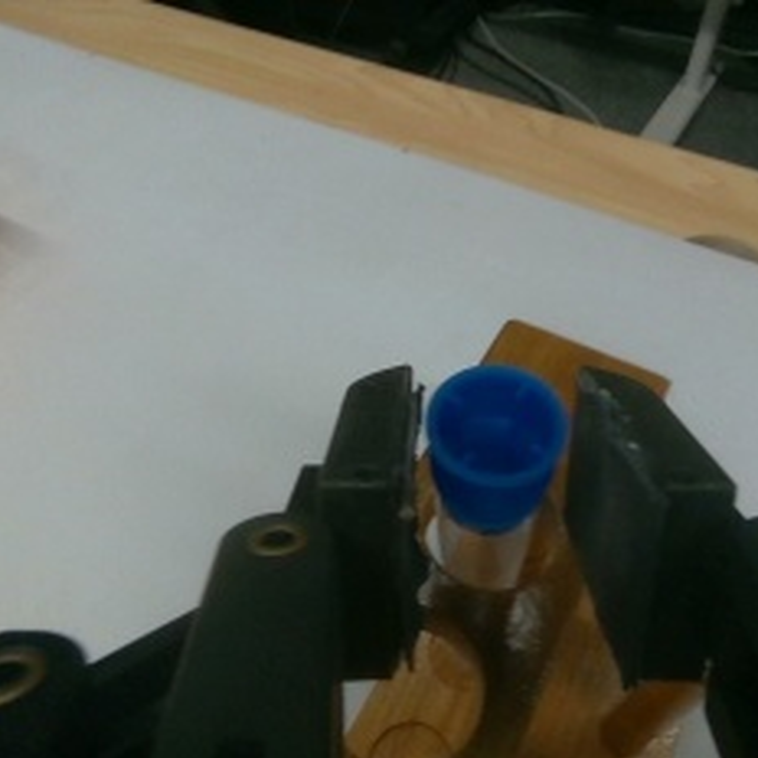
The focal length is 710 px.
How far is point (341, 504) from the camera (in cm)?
7.4
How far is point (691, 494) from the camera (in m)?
0.071
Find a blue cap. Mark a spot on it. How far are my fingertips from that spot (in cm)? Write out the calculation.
Where the fingertips would meet: pixel (479, 432), depth: about 11.2 cm
Blue cap: pixel (494, 419), depth: about 7.1 cm
Forward = object depth - fingertip depth = 7.1 - 11.2 = -4.1 cm
Right of the fingertips: about -0.2 cm
Down from the fingertips: about -0.4 cm
Distance = sqrt(forward^2 + right^2 + down^2) = sqrt((-4.1)^2 + (-0.2)^2 + (-0.4)^2) = 4.1 cm
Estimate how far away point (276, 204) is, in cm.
30.8
